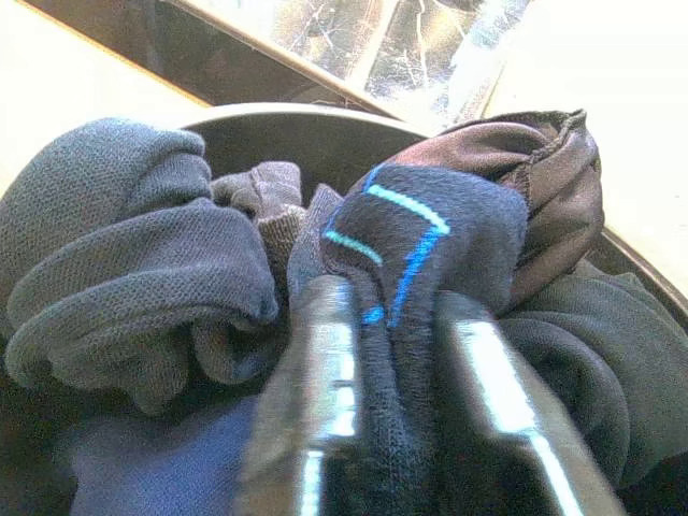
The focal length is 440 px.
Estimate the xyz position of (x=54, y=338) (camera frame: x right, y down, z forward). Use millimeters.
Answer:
(-61, 16, 90)

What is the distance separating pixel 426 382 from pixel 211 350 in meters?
0.052

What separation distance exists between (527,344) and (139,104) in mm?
514

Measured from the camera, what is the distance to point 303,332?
0.244 ft

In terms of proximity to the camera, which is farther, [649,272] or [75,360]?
[649,272]

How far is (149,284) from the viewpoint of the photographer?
9.1cm

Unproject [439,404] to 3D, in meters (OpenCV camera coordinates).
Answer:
(0.015, 0.024, 0.071)

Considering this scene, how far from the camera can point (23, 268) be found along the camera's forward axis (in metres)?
0.109

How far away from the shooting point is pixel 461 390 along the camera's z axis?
63 mm

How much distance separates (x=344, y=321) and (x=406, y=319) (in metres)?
0.012

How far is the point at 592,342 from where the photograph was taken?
14.7cm

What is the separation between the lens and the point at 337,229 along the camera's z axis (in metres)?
0.105

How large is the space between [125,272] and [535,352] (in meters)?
0.108

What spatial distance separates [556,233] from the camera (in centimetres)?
16.3

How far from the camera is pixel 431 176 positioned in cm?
10.2

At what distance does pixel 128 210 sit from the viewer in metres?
0.097

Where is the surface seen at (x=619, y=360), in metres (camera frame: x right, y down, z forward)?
(0.090, 0.033, 0.143)

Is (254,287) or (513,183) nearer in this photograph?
(254,287)

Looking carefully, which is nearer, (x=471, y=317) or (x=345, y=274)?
(x=471, y=317)

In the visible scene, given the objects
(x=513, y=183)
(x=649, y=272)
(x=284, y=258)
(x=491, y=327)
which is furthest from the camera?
(x=649, y=272)

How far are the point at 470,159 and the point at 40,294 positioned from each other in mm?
146

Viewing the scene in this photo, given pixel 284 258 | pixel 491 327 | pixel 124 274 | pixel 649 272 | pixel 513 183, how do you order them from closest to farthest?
1. pixel 491 327
2. pixel 124 274
3. pixel 284 258
4. pixel 513 183
5. pixel 649 272

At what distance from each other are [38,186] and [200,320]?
0.180ft
